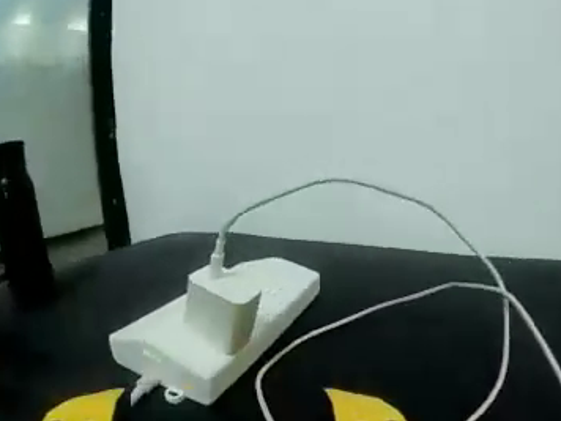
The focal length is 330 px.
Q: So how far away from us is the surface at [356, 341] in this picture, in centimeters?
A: approx. 26.1 centimeters
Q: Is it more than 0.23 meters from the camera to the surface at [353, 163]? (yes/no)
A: yes
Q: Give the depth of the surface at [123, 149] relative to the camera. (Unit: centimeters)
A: approx. 79.9 centimeters
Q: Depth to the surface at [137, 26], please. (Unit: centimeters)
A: approx. 70.2 centimeters
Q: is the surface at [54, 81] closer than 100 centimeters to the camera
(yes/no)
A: yes
